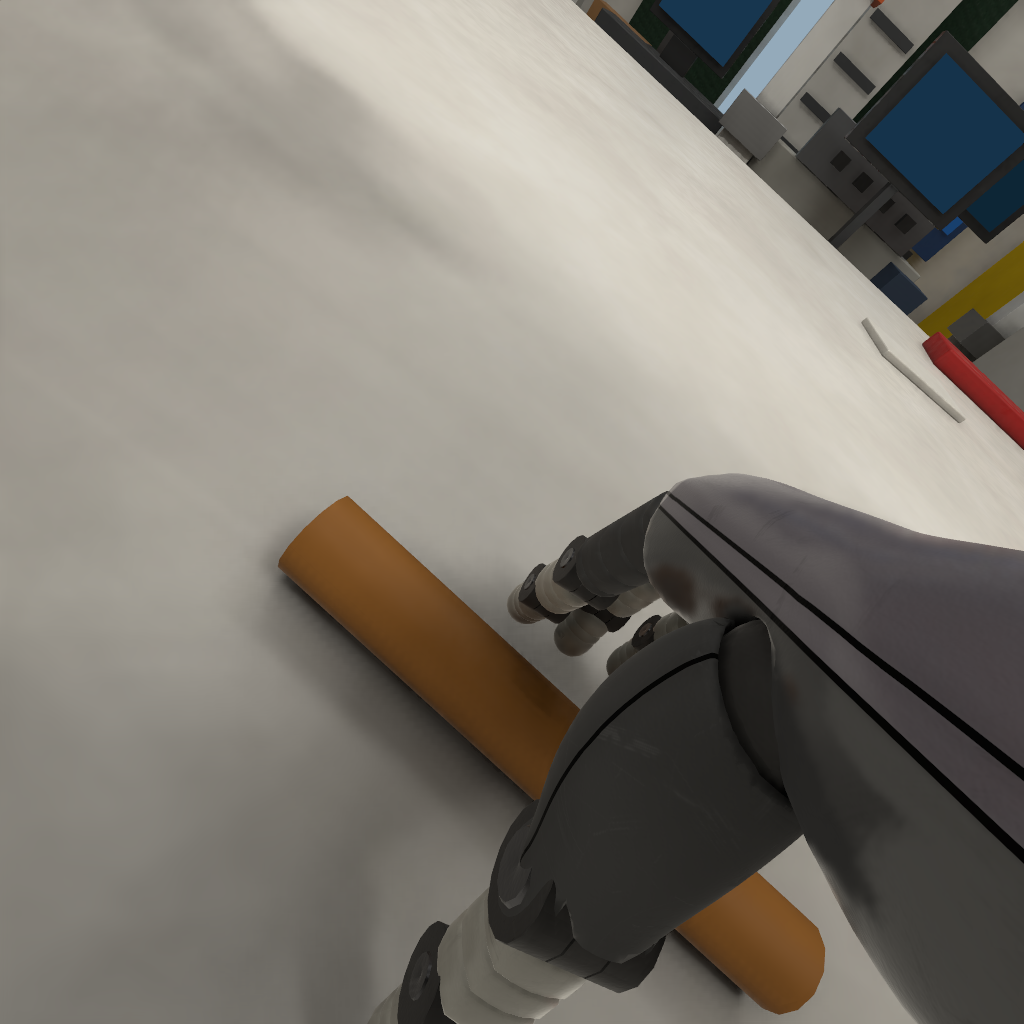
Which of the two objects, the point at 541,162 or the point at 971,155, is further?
the point at 971,155

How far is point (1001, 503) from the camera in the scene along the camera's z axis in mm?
1012

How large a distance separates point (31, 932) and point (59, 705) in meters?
0.04

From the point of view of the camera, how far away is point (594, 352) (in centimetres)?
41.7

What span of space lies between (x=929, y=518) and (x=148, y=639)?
776 mm

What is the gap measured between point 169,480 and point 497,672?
0.380 ft

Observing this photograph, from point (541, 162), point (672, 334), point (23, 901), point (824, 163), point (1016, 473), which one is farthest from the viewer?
point (824, 163)

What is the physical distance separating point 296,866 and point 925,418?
127.5 centimetres

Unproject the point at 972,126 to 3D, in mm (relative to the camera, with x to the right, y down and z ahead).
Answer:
(1625, -1360, 2077)

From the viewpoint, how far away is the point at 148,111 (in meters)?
0.29

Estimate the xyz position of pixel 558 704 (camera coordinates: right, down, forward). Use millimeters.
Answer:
(14, 57, 176)

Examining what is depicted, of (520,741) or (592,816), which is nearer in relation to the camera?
(592,816)

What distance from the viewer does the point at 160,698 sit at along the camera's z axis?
0.15 meters

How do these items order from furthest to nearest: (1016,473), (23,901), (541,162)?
1. (1016,473)
2. (541,162)
3. (23,901)

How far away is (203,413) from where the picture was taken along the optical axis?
202 millimetres

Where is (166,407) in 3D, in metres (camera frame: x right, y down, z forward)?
(-0.114, -0.035, 0.195)

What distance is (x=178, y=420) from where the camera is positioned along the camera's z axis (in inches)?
7.67

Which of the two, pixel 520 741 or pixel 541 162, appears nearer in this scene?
pixel 520 741

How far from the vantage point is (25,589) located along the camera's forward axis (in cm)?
14.3

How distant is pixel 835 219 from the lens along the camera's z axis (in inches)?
111.40

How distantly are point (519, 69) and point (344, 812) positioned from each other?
3.312 ft

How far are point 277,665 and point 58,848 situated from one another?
0.06 meters

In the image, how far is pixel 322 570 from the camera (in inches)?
6.58
